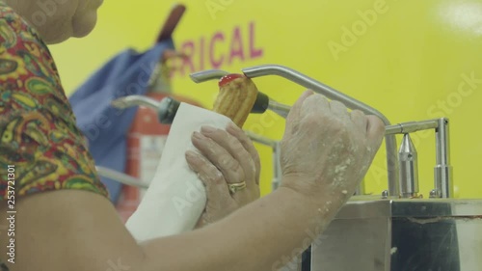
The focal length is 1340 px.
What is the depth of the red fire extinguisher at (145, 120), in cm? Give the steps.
Edges: (185, 6), (119, 214)
Real size ≈ 37.0 cm
Size in pixels = sqrt((185 - 119)^2 + (214 - 6)^2) = 218 px
Distance = focal length * real size / size in pixels = 1340 * 37.0 / 218 = 227.4 cm
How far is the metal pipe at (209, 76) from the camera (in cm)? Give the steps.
Edges: (190, 78), (228, 72)
Real size ≈ 3.9 cm
Size in pixels = sqrt((228 - 190)^2 + (78 - 72)^2) = 38 px
Distance = focal length * real size / size in pixels = 1340 * 3.9 / 38 = 137.5 cm
